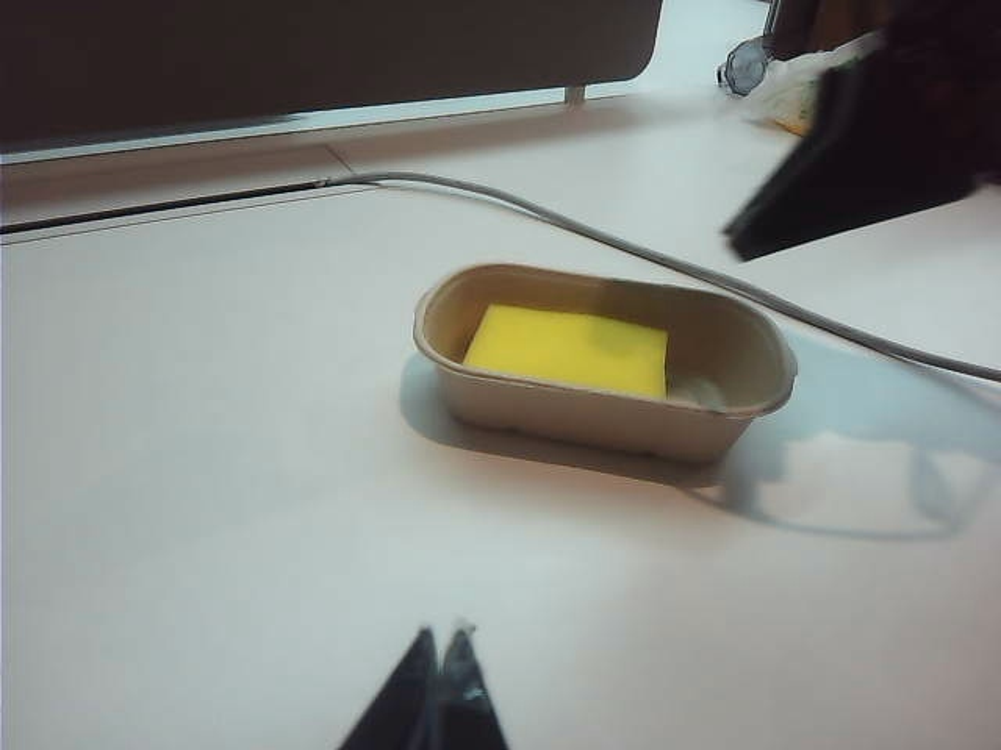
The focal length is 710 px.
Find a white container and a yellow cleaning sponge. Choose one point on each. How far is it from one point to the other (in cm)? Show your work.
White container: at (731, 363), depth ≈ 39.3 cm
Yellow cleaning sponge: at (565, 347), depth ≈ 37.4 cm
Gap across the image ≈ 9.3 cm
Depth gap = 39.3 - 37.4 = 1.9 cm
Total distance = √(gap across the image² + depth gap²) = √(9.3² + 1.9²) = 9.5 cm
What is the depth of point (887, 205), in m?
0.256
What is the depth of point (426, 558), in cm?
29.9
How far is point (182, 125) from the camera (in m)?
0.633
